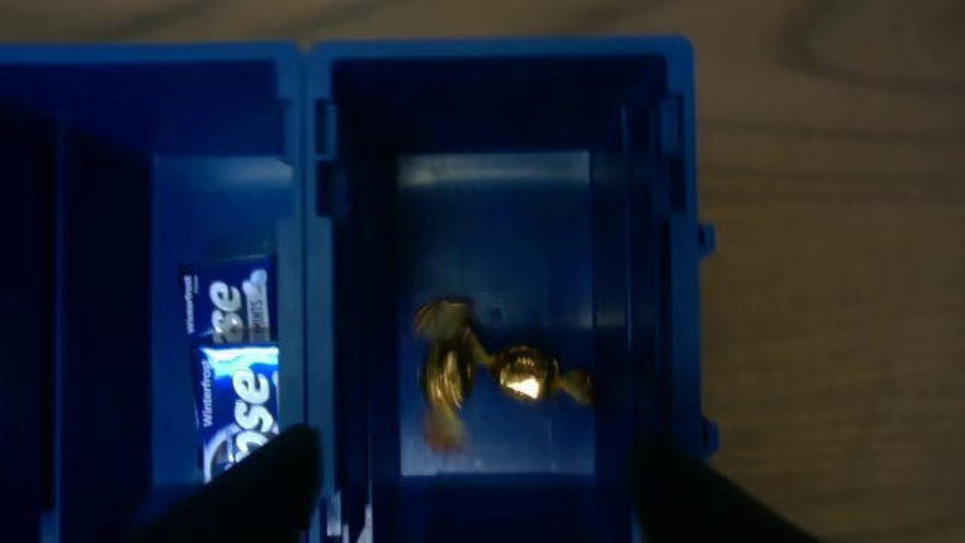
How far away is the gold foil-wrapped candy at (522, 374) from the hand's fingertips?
About 9.4 centimetres
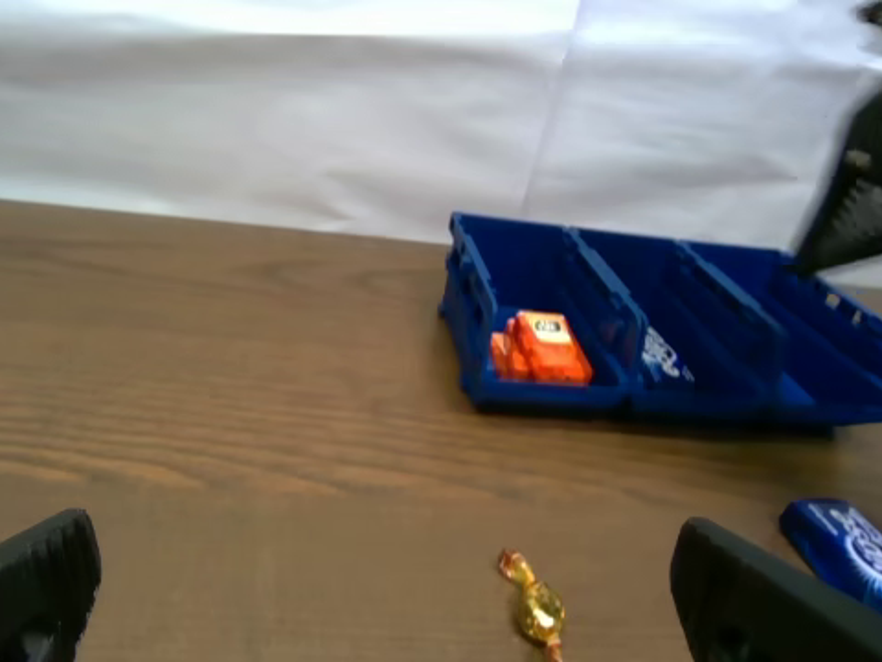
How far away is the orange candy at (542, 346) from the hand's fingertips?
About 31.9 centimetres
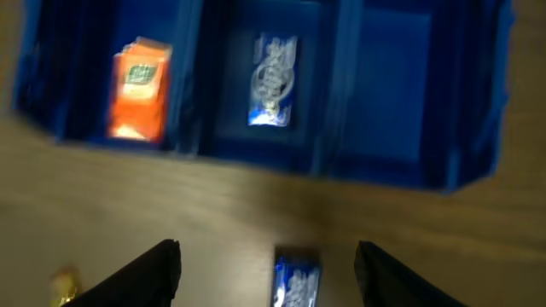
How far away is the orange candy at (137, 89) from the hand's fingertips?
About 15.9 centimetres
